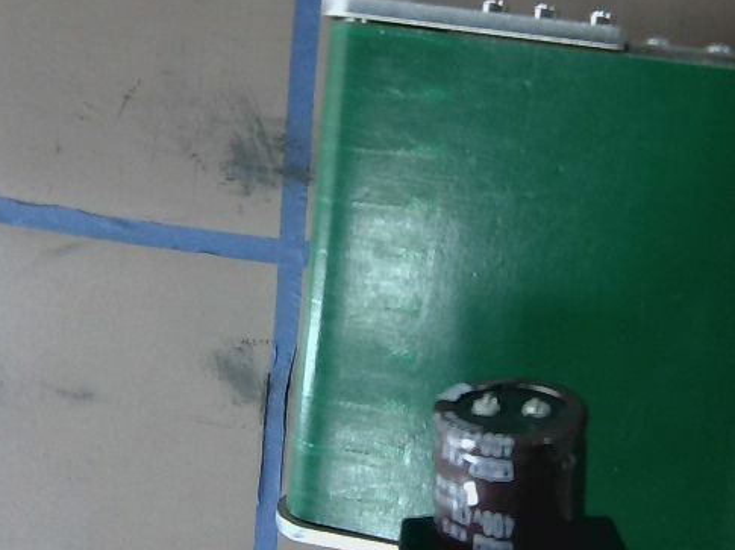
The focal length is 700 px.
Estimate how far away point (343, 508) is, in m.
0.22
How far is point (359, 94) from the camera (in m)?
0.19
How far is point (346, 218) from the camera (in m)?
0.20
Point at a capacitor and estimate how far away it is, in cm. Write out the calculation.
Location: (509, 482)
Edge pixels: (435, 525), (578, 525)
Size in the image = 578 − 435 = 143 px
Actual size ≈ 2.8 cm
Depth = focal length × actual size / size in the image = 700 × 2.8 / 143 = 13.7 cm
